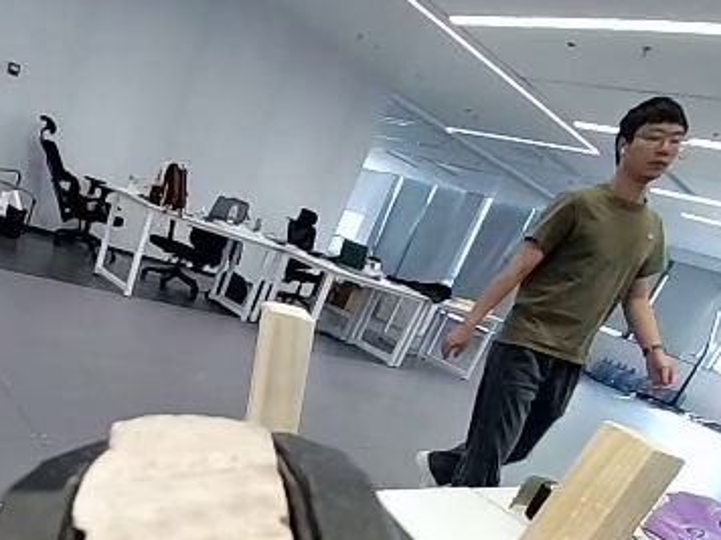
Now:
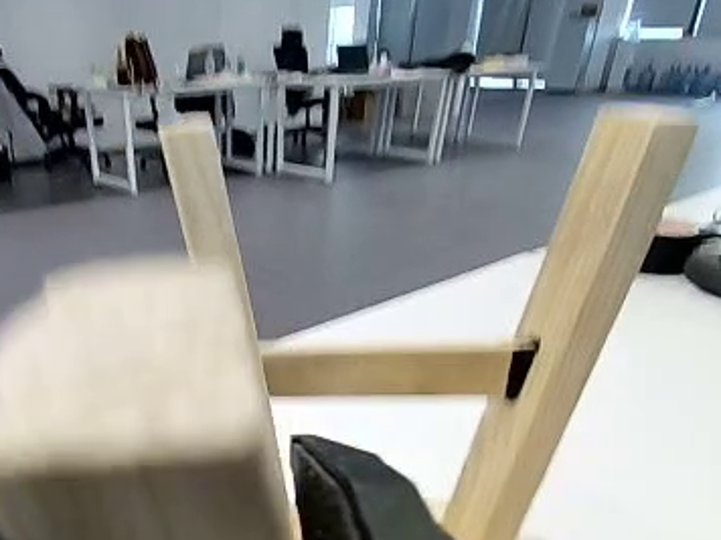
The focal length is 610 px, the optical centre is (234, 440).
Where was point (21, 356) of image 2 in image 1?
moved
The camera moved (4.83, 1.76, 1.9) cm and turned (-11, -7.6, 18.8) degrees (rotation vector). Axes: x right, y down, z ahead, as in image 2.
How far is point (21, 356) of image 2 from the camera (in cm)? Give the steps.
Match in image 1: it moved, so can't triangulate
Estimated depth ≈ 6.0 cm
